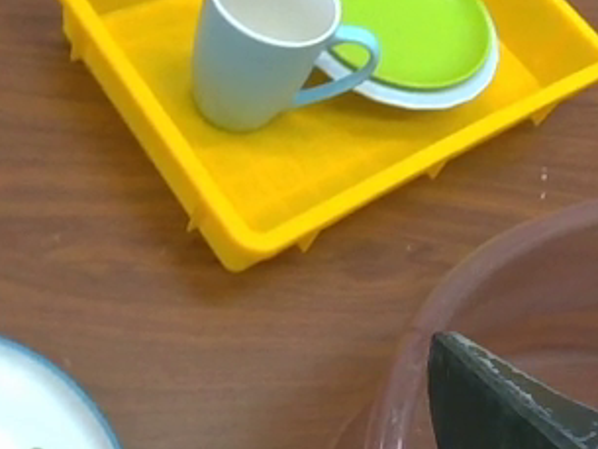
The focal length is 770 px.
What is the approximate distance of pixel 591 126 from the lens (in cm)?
65.8

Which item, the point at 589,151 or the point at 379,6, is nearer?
the point at 379,6

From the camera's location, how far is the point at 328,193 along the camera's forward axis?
53.1 centimetres

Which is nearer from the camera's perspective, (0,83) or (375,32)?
(0,83)

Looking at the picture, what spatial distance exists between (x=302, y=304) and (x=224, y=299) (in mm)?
51

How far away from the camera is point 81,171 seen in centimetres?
48.0

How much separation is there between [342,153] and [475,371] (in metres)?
0.436

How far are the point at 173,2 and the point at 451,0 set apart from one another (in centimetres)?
22.0

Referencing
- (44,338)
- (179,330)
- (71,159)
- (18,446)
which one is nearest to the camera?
(18,446)

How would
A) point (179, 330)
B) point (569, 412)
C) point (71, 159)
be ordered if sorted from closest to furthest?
point (569, 412) → point (179, 330) → point (71, 159)

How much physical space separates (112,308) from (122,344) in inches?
0.88

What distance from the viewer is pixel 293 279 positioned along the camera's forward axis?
19.37 inches

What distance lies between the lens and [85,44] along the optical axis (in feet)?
1.589

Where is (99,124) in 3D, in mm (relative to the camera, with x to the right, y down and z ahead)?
(-134, -67, 502)

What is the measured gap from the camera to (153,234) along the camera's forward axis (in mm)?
475

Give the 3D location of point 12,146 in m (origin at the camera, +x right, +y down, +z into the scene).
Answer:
(-0.182, -0.050, 0.473)

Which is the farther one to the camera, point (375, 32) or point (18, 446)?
point (375, 32)

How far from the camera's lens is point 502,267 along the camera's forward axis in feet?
1.144

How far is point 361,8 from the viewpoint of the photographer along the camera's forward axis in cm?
58.3

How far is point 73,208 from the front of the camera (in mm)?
465

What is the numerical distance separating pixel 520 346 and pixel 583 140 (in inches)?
8.76

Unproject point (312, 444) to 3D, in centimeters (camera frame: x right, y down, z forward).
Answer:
(0.7, 12.7, 44.3)

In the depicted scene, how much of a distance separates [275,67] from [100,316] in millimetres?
181
